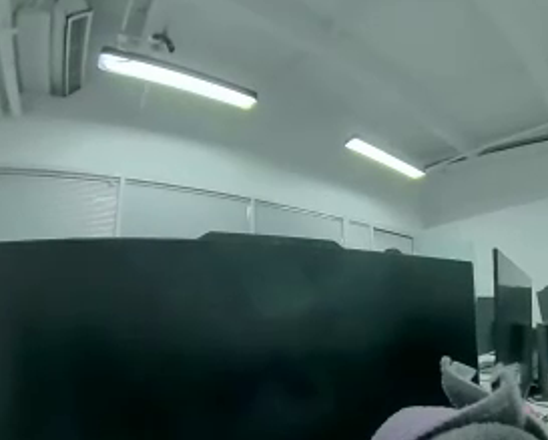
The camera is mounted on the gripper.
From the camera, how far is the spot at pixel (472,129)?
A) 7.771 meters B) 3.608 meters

B)

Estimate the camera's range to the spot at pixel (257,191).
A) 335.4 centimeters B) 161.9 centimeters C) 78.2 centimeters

A)

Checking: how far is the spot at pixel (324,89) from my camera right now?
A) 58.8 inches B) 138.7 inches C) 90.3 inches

B)

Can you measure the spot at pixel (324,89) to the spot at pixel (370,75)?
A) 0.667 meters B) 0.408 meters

A)

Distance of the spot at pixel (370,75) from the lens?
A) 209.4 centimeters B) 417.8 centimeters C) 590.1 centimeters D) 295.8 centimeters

D)

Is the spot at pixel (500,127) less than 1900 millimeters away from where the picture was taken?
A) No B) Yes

A)

